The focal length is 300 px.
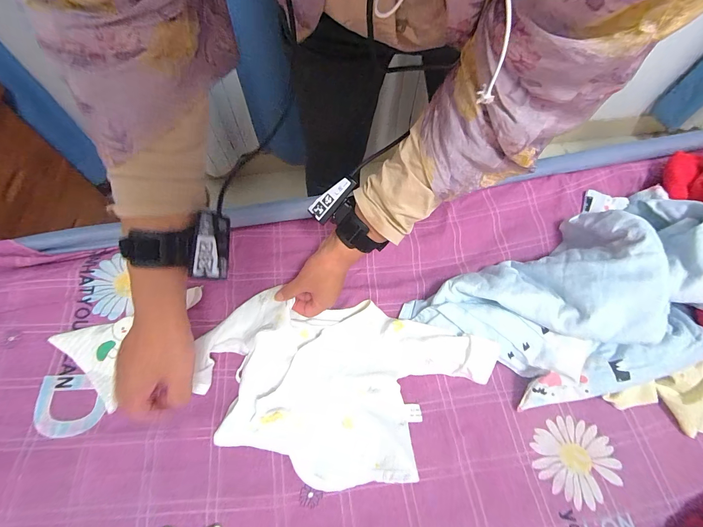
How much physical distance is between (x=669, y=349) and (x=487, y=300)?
8.87 inches

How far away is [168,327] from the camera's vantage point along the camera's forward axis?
297mm

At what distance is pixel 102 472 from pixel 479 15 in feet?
2.04

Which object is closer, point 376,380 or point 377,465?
point 377,465

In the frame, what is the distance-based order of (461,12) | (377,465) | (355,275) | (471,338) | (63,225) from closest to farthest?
(461,12) → (377,465) → (471,338) → (355,275) → (63,225)

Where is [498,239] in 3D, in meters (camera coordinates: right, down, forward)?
(0.255, -0.042, 0.521)

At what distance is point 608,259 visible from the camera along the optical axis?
0.41 meters

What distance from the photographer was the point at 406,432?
38.2 cm

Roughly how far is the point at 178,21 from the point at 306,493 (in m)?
0.49

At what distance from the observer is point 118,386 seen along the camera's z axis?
31.7cm

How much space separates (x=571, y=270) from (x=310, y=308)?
1.206 ft

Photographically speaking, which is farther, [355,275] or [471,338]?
[355,275]

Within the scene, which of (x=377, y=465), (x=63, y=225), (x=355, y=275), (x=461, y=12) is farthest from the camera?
(x=63, y=225)

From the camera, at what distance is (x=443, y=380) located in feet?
1.40

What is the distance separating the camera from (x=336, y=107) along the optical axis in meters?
0.56

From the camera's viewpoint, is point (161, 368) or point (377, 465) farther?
point (377, 465)

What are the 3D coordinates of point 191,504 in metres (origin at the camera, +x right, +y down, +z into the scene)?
(-0.189, 0.286, 0.354)

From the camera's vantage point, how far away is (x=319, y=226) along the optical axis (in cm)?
51.1

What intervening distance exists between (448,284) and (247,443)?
0.34 meters

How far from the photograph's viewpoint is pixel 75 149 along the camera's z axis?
913 millimetres

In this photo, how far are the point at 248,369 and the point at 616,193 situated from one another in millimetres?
714

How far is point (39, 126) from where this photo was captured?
825 millimetres

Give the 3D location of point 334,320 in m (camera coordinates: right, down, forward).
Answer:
(-0.026, 0.086, 0.455)
